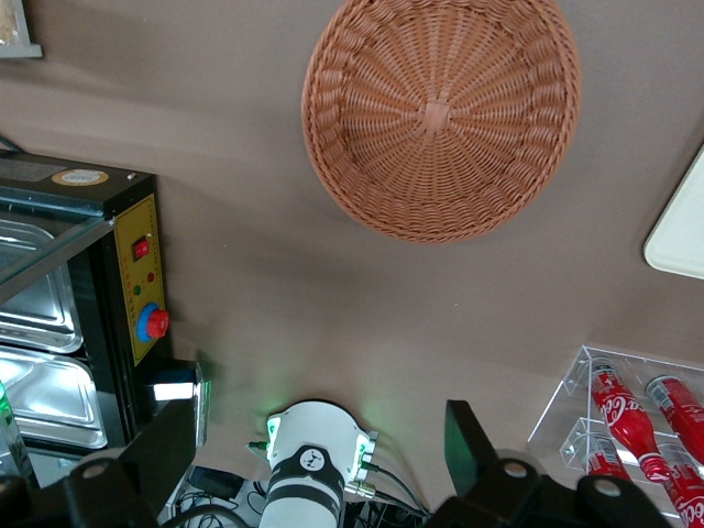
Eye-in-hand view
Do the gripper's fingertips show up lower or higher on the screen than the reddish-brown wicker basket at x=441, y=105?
Lower

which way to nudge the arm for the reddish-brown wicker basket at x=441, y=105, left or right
Right

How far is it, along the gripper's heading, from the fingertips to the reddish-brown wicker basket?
36.2 centimeters

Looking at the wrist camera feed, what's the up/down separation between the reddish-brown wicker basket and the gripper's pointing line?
Up by 18.5 centimeters

